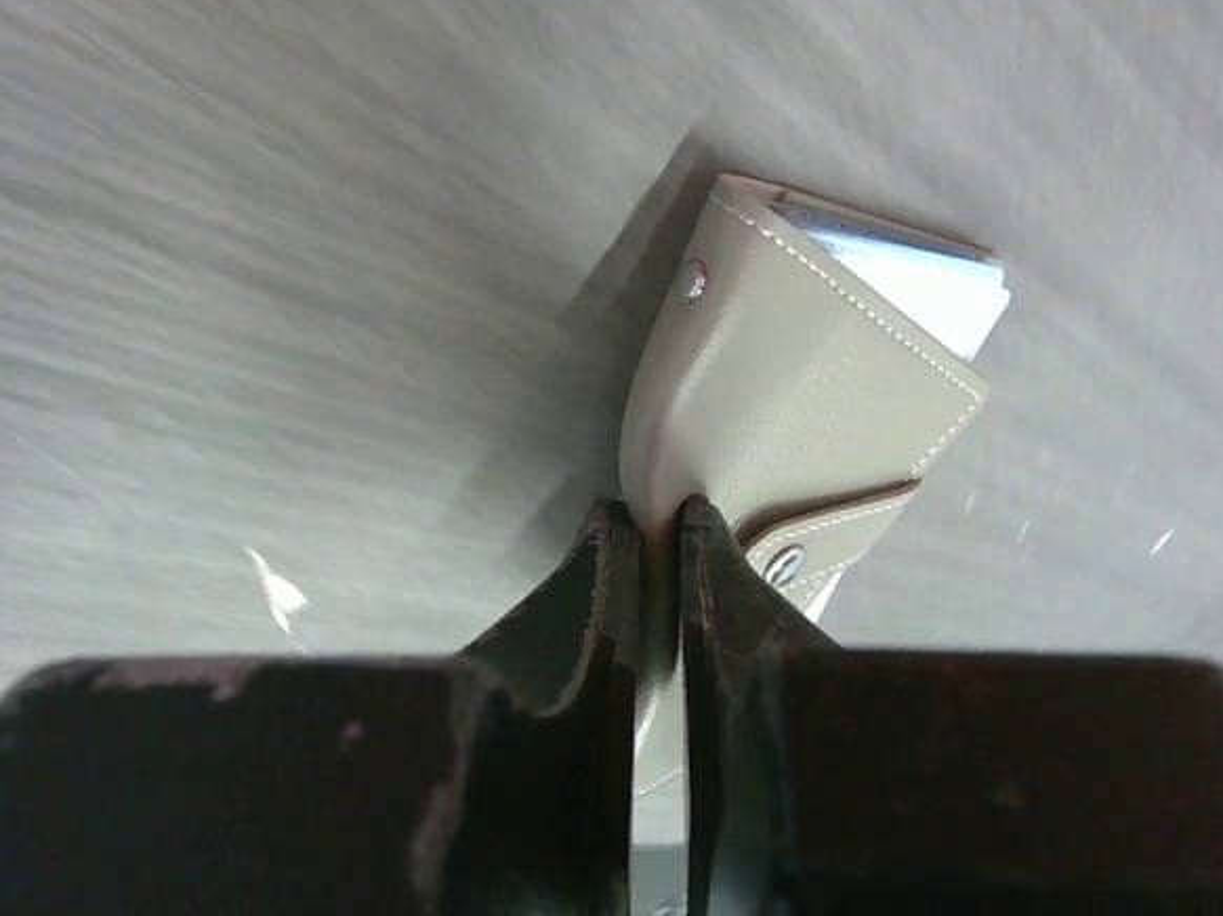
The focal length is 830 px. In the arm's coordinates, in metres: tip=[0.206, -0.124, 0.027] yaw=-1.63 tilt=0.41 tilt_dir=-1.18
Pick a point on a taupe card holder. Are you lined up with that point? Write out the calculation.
Taupe card holder: pixel (791, 400)
Spot straight below the gripper: (623, 454)
Gap right in the image ≈ 0.024 m
Gap up in the image ≈ 0.022 m
Image right, in the arm's axes = (cos(yaw), sin(yaw)) = (cos(-1.63), sin(-1.63)) = (-0.059, -0.998)
Image up, in the arm's axes = (-sin(yaw), cos(yaw)) = (0.998, -0.059)
Move = gap right · image right + gap up · image up = 0.024 · (-0.059, -0.998) + 0.022 · (0.998, -0.059) = (0.021, -0.025) m
Target = tip + move = (0.206, -0.124) + (0.021, -0.025) = (0.227, -0.149) m
Distance to move = √(0.021² + (-0.025)²) = 0.033 m
Lined up (within 0.02 m)? 0.033 ≥ 0.02, so no
